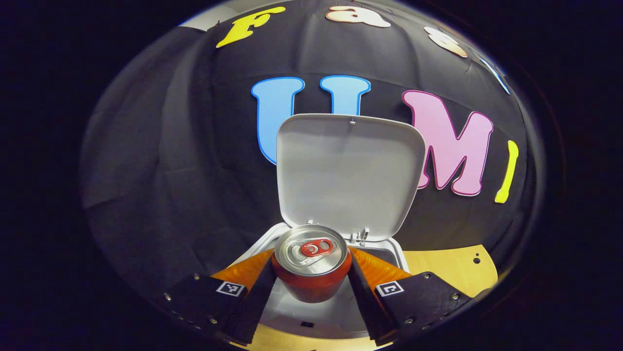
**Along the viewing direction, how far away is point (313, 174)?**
21.1 centimetres

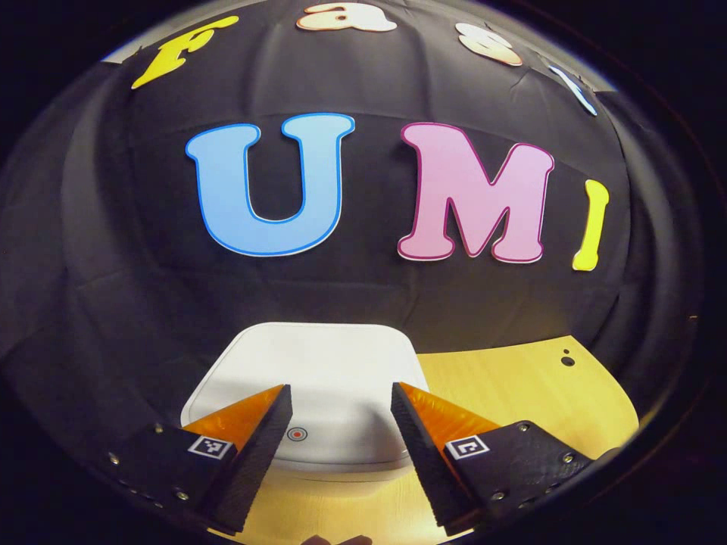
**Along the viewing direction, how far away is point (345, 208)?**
43.9 centimetres

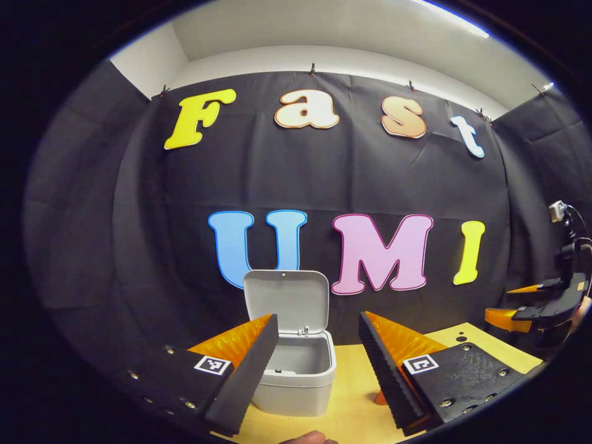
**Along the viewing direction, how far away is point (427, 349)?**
6.6 centimetres

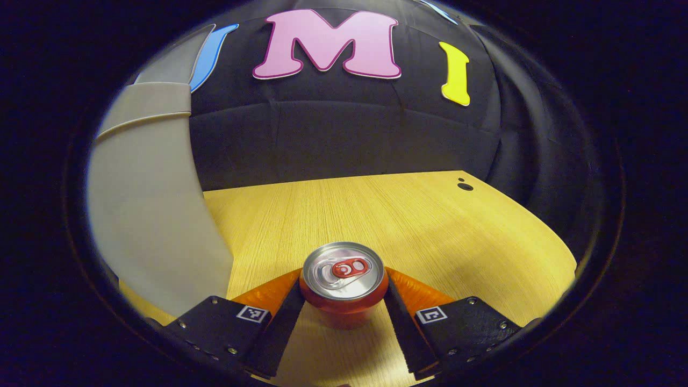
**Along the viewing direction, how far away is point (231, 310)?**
6.0 centimetres

